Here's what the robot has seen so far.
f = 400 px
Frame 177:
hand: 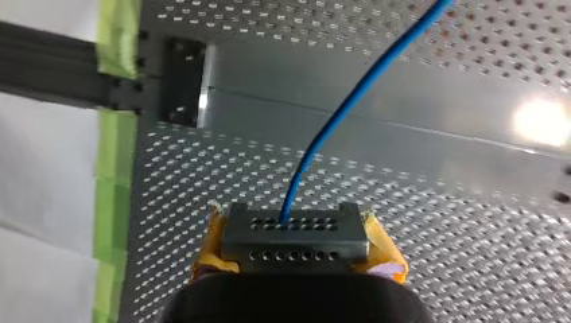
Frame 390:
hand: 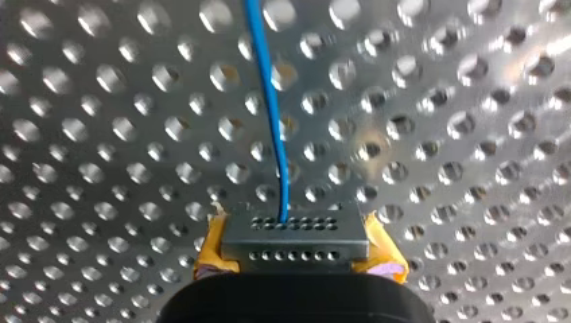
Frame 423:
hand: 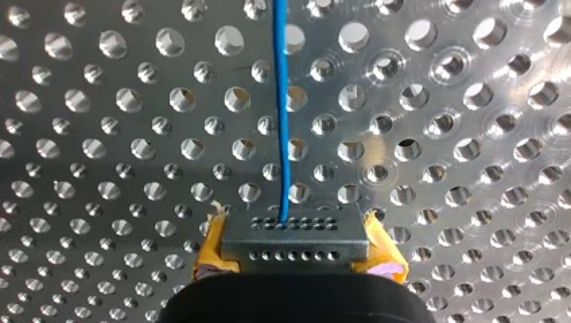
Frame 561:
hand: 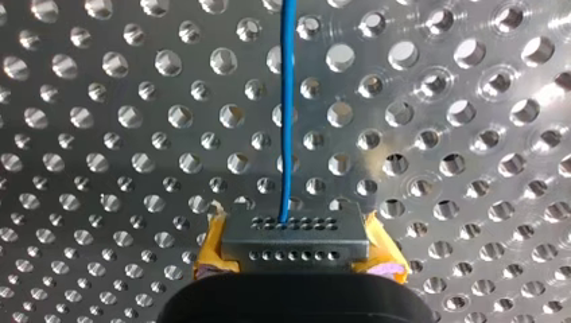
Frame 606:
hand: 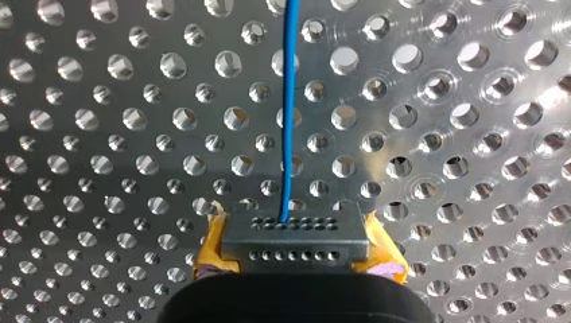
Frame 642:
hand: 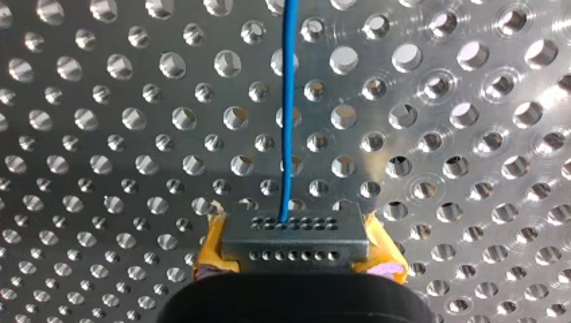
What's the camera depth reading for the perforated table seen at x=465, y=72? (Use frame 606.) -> It's about 5.2 in away.
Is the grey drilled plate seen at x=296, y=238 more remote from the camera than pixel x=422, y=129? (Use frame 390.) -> no
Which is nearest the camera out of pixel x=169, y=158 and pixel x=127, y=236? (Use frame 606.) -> Pixel x=169, y=158 is closer to the camera.
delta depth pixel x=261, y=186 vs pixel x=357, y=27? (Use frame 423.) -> I'd say 1.4 in.
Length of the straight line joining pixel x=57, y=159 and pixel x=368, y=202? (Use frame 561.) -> It comes to 5.1 in.
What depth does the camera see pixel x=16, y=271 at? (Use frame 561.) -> The camera is 8.3 in from pixel x=16, y=271.
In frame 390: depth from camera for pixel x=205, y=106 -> The camera is 5.7 in from pixel x=205, y=106.
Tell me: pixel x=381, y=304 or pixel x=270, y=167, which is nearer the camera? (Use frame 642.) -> The nearer one is pixel x=381, y=304.
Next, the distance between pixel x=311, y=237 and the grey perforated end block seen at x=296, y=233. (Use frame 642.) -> Looks like 0.2 in.
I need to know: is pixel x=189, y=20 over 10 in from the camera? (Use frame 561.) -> no
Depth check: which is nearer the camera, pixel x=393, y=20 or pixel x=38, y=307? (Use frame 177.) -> Pixel x=393, y=20 is closest.
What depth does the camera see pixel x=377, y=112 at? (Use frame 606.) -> 5.6 in or so.
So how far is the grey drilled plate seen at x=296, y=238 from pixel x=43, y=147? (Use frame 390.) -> ~4.5 in
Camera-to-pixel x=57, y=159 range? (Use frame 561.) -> Looks like 6.7 in.
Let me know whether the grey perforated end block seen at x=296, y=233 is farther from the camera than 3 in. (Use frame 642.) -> yes
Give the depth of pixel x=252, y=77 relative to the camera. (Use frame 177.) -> Its depth is about 18.4 in.
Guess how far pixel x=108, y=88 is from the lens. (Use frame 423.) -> It's roughly 5.7 in from the lens.
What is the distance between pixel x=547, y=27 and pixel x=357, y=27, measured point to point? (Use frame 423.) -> ~2.2 in
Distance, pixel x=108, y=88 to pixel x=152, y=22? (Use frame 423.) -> Around 1.2 in.
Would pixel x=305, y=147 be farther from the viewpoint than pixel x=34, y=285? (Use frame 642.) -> no
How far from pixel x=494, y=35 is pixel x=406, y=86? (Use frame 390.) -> It's about 1.1 in.
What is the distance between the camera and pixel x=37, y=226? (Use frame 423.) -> Depth: 7.4 in.
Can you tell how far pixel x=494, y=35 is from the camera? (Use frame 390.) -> About 4.8 in.
